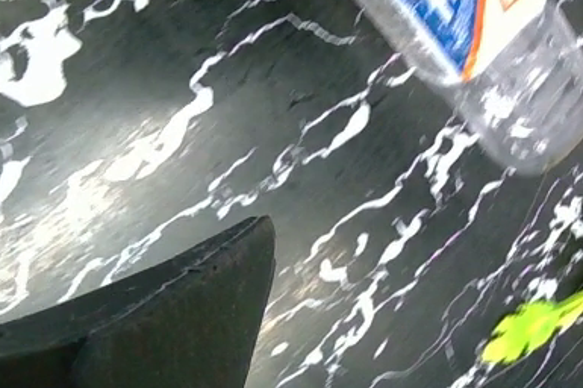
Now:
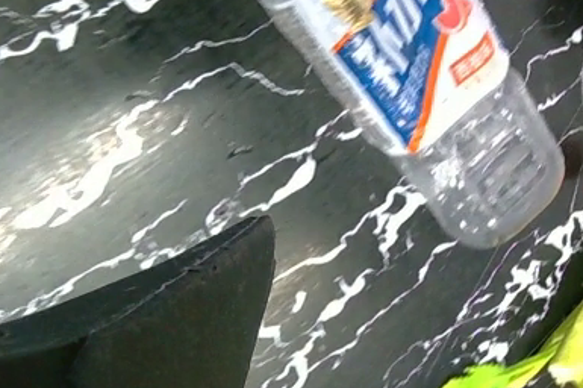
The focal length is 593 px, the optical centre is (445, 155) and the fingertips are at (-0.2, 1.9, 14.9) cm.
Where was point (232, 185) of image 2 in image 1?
[295, 133]
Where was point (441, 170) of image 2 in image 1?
[491, 98]
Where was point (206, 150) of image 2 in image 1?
[270, 100]
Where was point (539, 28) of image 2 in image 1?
out of view
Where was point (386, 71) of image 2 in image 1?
[440, 0]
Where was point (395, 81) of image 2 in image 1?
[449, 8]
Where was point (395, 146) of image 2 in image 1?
[450, 74]
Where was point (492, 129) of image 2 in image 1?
[537, 56]
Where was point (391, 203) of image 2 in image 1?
[440, 145]
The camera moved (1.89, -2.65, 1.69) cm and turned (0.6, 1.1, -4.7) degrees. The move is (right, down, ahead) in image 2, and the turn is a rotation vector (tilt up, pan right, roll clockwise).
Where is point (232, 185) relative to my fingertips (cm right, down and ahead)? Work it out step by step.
Same point in image 1: (295, 133)
Lens distortion: small
Corrected for the turn = (295, 133) rotated by (-0.6, -1.1, 4.7) degrees = (285, 126)
Parallax in y = 126 - 185 = -59 px
Pixels from centre = 126 - 155 = -29 px
Depth = (focal length · move down - pixels from centre · move ahead) / parallax = (593 · (-2.65) - (-29) · 1.69) / (-59) = (-1571.45 - (-49.01)) / (-59) = -1522.44 / (-59) = 25.8 cm
Right of the camera = (x - centre x) · depth / focal length = (232 - 445) · 25.8 / 593 = -9.3 cm
Down from the camera = (y - centre y) · depth / focal length = (185 - 155) · 25.8 / 593 = 1.3 cm
From the fingertips = (right, down, depth) - fingertips = (-9.3, 1.3, 25.8) - (-0.2, 1.9, 14.9) = (-9.1, -0.6, 10.9) cm
Between the fingers? no
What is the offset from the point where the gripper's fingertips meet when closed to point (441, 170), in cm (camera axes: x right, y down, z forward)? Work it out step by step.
Same point in image 1: (491, 98)
Lens distortion: small
Corrected for the turn = (491, 98) rotated by (-0.6, -1.1, 4.7) degrees = (484, 108)
Parallax in y = 108 - 170 = -62 px
Pixels from centre = 108 - 155 = -47 px
Depth = (focal length · move down - pixels from centre · move ahead) / parallax = (593 · (-2.65) - (-47) · 1.69) / (-62) = (-1571.45 - (-79.43)) / (-62) = -1492.02 / (-62) = 24.1 cm
Right of the camera = (x - centre x) · depth / focal length = (441 - 445) · 24.1 / 593 = -0.2 cm
Down from the camera = (y - centre y) · depth / focal length = (170 - 155) · 24.1 / 593 = 0.6 cm
From the fingertips = (right, down, depth) - fingertips = (-0.2, 0.6, 24.1) - (-0.2, 1.9, 14.9) = (0.0, -1.3, 9.2) cm
Between the fingers? no
